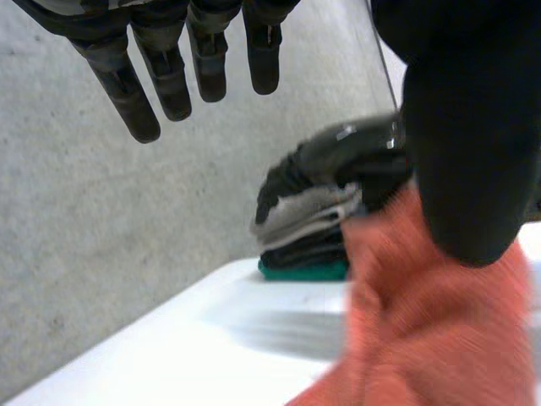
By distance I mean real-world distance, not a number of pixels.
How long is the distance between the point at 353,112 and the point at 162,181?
136.0 centimetres

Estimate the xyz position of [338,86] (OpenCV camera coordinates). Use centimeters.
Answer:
(35.5, -63.0, 175.0)

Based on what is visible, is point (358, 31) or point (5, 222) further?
point (358, 31)

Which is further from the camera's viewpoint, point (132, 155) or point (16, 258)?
point (132, 155)

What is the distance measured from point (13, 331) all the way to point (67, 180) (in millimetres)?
276

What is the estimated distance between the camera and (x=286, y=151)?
125.8cm

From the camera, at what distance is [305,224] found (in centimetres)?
54.2

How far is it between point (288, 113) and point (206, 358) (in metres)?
1.06

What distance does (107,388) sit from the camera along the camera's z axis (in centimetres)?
44.1

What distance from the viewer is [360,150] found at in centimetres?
26.2

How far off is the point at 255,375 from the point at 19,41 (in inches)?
28.29

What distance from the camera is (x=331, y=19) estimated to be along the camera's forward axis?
1851 millimetres

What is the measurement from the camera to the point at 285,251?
1.938 feet

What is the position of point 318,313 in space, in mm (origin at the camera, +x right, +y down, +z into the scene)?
(64, 148, 455)

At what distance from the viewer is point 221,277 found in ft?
2.63

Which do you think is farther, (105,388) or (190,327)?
(190,327)

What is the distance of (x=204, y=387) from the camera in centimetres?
37.1

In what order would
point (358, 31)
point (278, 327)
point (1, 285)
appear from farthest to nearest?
1. point (358, 31)
2. point (1, 285)
3. point (278, 327)

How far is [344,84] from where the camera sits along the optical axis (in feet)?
6.01

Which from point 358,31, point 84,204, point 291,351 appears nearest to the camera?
point 291,351

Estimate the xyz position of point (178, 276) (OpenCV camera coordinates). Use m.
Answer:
(-0.223, 0.169, 0.798)

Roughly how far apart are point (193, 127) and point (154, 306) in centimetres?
47.9

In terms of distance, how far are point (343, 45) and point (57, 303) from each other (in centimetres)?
190.6
